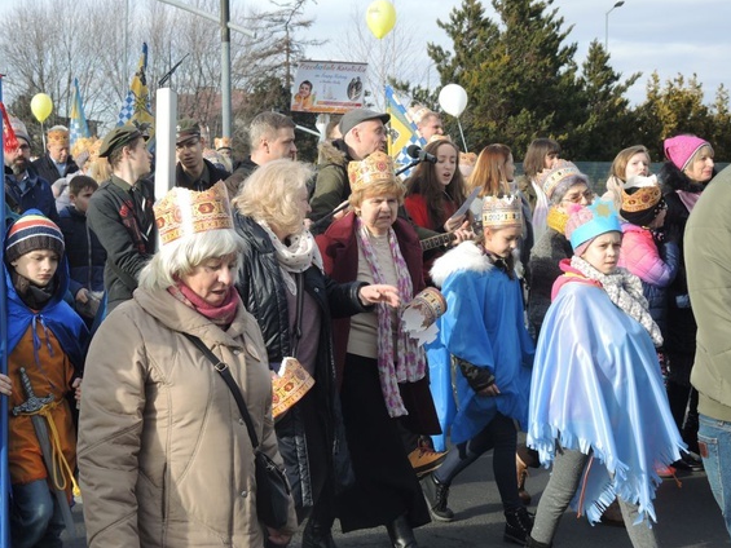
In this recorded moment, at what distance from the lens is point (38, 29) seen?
5105 centimetres

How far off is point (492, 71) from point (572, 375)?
25798mm

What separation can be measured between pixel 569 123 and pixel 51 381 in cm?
2786

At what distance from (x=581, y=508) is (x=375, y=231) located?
1.70 metres

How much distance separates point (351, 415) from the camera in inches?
223

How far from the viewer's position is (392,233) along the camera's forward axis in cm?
596

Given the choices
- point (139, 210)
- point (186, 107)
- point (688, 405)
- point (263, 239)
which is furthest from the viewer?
point (186, 107)

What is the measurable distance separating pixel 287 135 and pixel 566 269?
6.83 ft

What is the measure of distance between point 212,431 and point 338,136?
4108mm

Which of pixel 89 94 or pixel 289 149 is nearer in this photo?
pixel 289 149

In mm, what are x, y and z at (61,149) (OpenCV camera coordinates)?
(-3386, -1391, 12560)

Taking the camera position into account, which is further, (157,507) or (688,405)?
(688,405)

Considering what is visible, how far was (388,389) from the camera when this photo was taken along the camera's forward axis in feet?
18.6

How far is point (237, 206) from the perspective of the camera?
17.2ft

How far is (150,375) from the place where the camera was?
11.1 feet

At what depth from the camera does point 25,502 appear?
15.8 feet

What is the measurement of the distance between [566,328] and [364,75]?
23.2m

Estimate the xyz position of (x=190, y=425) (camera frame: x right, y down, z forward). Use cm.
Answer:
(-52, 46, 340)

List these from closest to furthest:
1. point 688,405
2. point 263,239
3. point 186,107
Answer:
point 263,239 → point 688,405 → point 186,107

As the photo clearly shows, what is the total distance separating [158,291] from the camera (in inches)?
139

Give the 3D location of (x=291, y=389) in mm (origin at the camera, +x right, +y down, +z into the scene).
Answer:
(-298, 468, 4580)

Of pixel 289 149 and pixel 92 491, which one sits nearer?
pixel 92 491

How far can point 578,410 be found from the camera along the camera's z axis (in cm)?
529
